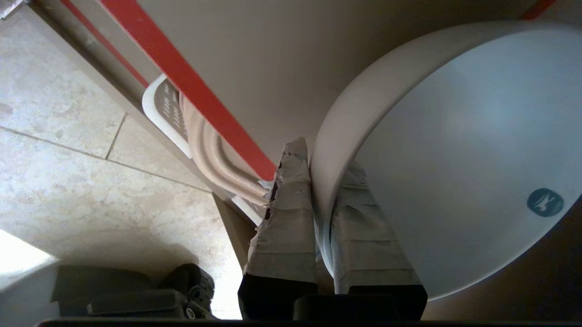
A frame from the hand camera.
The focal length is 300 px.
Question: Who's closer to the camera, the tiled floor at column 55, row 191 or the white bowl at column 455, row 150?
Answer: The white bowl.

Question: Distance from camera: which is greater, the spot at pixel column 171, row 106 or the spot at pixel column 341, row 41?
Answer: The spot at pixel column 171, row 106.

Question: Find the distance between the spot at pixel column 551, row 155 and the camera. Use cm.
Answer: About 13.3 centimetres.

Question: Estimate how far from the lens the spot at pixel column 77, row 101 is. Use cm.
Answer: About 51.2 centimetres.

Question: Tell me the distance from the viewpoint to the spot at pixel column 62, row 107. Use cm.
Answer: About 50.6 centimetres.

Question: depth from camera for the spot at pixel column 181, row 306
Use cm.
Answer: About 51.4 centimetres.

Question: the camera and the spot at pixel column 221, row 114 more than 5 centimetres apart?
Answer: Yes.

